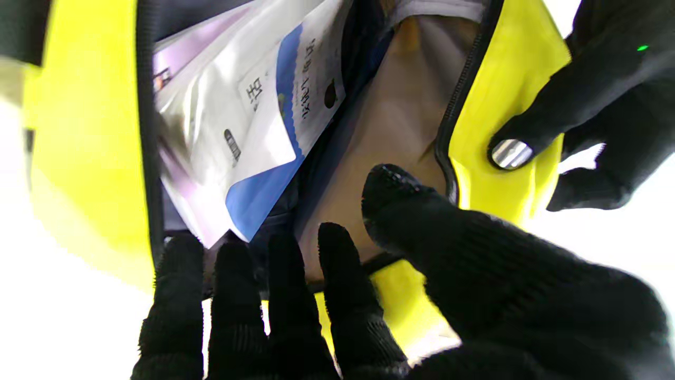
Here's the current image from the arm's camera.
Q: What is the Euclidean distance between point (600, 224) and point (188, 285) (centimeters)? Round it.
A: Looks like 75 cm.
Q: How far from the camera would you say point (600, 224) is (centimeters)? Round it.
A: Its depth is about 56 cm.
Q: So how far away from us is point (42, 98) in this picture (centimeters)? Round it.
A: 11 cm.
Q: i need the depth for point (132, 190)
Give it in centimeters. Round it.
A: I'd say 13 cm.
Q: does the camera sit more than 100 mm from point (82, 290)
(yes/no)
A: yes
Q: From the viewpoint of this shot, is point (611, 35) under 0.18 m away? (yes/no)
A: yes
